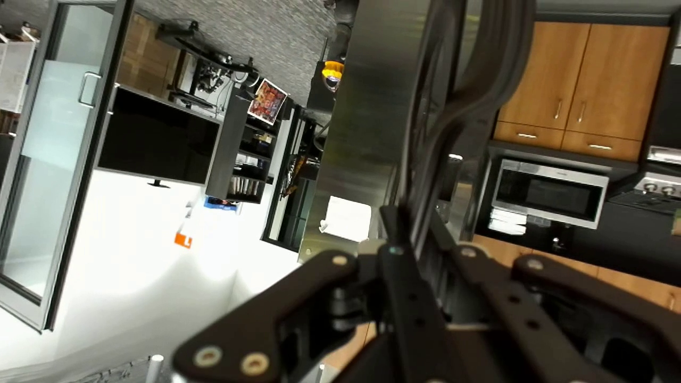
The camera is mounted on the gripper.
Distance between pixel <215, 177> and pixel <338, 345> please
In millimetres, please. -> They're about 4346 mm apart.
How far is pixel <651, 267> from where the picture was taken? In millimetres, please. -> Looks like 1920 mm.
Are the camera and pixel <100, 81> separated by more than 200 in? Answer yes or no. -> No.
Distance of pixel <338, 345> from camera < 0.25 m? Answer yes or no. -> Yes.
